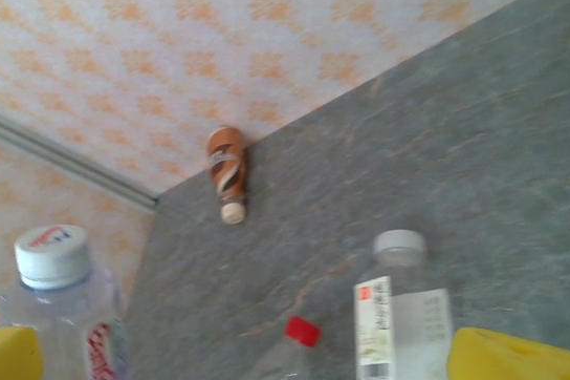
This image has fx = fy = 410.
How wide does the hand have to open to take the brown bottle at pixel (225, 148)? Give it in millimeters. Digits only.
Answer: 53
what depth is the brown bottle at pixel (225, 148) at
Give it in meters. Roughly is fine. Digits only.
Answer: 0.64
